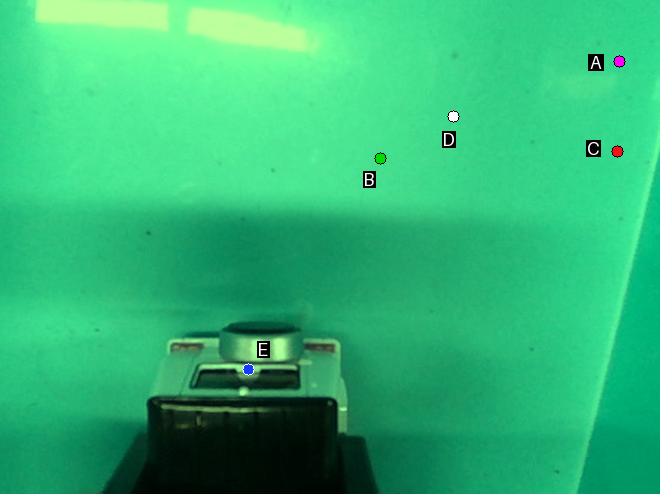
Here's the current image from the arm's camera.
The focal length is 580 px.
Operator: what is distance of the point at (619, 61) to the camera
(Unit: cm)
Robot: 18.4 cm
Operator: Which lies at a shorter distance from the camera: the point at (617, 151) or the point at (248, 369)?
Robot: the point at (248, 369)
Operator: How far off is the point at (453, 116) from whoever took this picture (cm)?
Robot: 17.9 cm
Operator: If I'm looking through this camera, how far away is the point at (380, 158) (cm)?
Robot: 17.7 cm
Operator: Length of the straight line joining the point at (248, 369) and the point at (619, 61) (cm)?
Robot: 14.7 cm
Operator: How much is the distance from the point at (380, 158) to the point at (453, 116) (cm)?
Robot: 2.6 cm
